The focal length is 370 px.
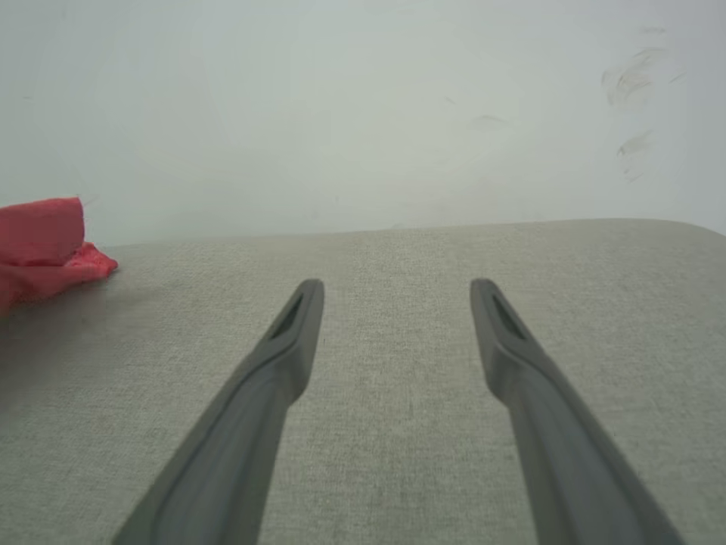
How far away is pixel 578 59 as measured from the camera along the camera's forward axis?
44.7cm

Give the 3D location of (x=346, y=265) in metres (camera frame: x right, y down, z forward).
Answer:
(-0.014, -0.007, 0.331)

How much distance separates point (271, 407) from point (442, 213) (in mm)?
542

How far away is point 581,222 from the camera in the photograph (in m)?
0.364

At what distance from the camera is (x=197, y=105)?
53.5cm

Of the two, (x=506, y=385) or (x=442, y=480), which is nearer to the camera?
(x=506, y=385)

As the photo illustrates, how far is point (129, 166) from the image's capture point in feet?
1.958

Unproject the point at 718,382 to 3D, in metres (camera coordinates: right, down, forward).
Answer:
(0.199, 0.062, 0.184)

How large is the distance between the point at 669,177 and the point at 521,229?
0.347 metres

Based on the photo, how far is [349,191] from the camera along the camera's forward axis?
0.580 metres

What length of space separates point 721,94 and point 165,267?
0.726m

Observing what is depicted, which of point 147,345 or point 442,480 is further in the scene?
point 147,345

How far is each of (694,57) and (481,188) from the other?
0.320 metres

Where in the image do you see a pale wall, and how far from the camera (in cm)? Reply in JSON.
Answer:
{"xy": [365, 113], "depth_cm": 51.7}

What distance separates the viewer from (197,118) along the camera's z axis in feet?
1.790

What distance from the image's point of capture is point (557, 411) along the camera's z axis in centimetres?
6.5

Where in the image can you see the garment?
(3,250)

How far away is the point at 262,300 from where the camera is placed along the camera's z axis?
29.7 cm

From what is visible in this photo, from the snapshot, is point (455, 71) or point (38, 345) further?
point (455, 71)
